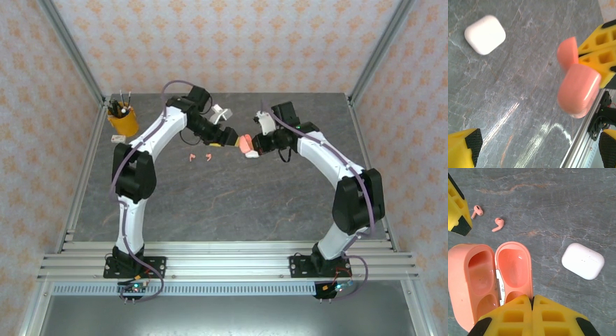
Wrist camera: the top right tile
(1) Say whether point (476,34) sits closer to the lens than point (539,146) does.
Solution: yes
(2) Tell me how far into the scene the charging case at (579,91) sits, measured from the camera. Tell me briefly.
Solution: About 8.0 cm.
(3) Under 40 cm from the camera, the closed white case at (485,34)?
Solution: yes
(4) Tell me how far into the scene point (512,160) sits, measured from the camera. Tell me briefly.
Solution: Around 26.3 cm.
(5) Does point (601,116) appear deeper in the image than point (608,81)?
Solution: yes
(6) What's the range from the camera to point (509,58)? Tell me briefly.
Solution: Estimated at 25.4 cm.
